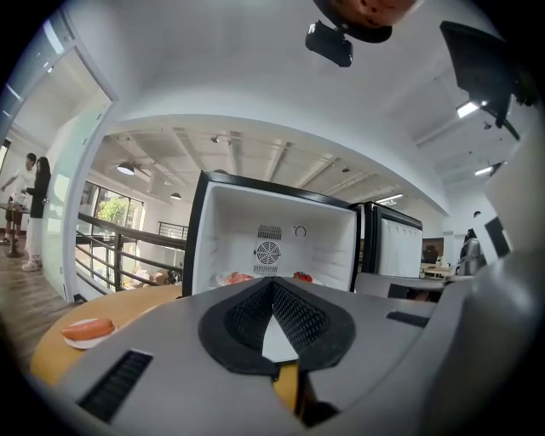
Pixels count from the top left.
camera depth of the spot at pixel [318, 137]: 1.111 metres
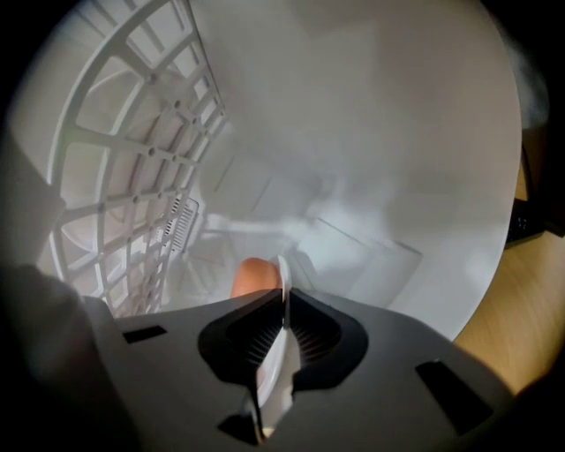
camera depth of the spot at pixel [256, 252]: 0.221 metres
